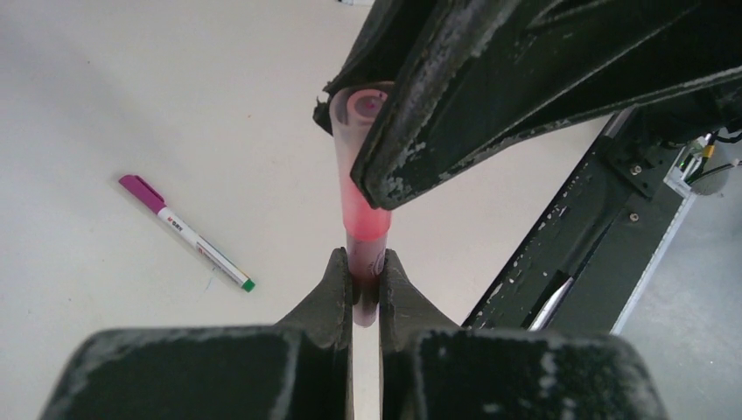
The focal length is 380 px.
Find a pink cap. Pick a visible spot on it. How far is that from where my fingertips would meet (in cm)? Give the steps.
Where the fingertips would meet: pixel (369, 256), depth ≈ 14.9 cm
Pink cap: pixel (135, 184), depth ≈ 31.1 cm
Ahead = object depth - fingertip depth = 31.1 - 14.9 = 16.2 cm
Right of the fingertips ≈ -19.6 cm
Down from the fingertips ≈ -4.0 cm
Distance = sqrt(ahead^2 + right^2 + down^2) = sqrt(16.2^2 + (-19.6)^2 + (-4.0)^2) = 25.7 cm
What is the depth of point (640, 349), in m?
0.380
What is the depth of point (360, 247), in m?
0.104
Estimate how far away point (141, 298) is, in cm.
29.9
